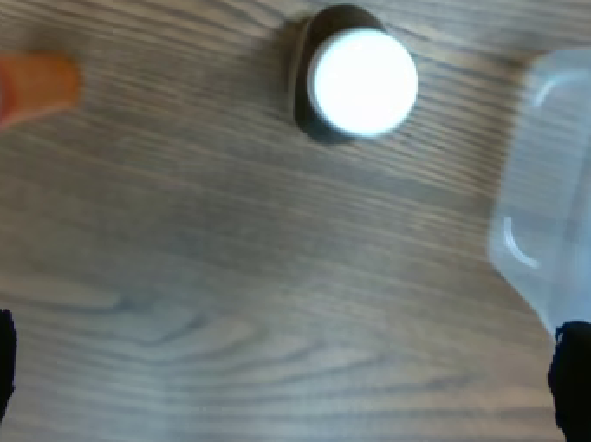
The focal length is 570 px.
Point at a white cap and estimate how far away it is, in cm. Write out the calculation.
Pixel: (361, 78)
Edges: (307, 82), (416, 82)
Size in pixels = 416 - 307 = 109 px
Actual size ≈ 3.0 cm
Depth = focal length · actual size / size in pixels = 570 · 3.0 / 109 = 15.7 cm
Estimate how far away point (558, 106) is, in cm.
27.2
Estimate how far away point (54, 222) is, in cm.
27.3
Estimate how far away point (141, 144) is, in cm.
26.9
